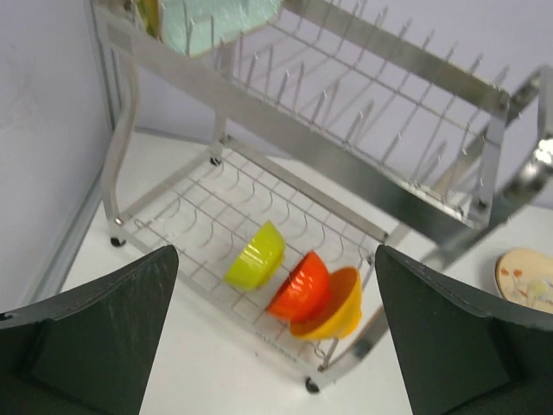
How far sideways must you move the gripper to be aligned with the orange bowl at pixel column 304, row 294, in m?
right: 0.045

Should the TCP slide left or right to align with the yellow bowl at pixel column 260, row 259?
left

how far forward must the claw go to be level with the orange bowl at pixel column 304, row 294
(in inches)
4.9

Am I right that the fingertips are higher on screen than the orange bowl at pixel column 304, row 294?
yes

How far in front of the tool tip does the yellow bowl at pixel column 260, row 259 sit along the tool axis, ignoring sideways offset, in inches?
6.5

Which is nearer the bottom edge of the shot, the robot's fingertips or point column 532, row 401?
point column 532, row 401

